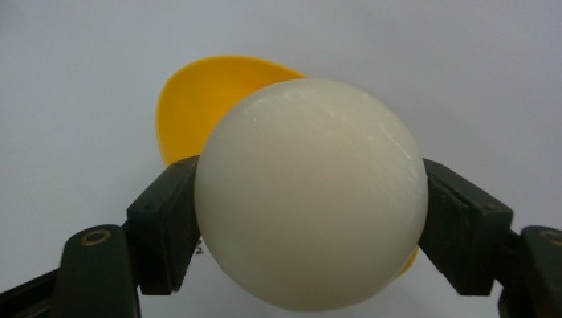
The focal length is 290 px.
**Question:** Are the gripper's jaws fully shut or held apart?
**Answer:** The jaws are held apart.

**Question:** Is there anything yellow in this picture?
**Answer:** Yes, something yellow with a curved edge is partly visible.

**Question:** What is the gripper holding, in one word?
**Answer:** Ball

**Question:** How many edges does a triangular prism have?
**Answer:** Nine edges

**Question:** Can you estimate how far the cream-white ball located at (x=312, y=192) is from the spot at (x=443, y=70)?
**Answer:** The vector from the spot at (x=443, y=70) to the cream-white ball located at (x=312, y=192) has a length of 142 millimetres.

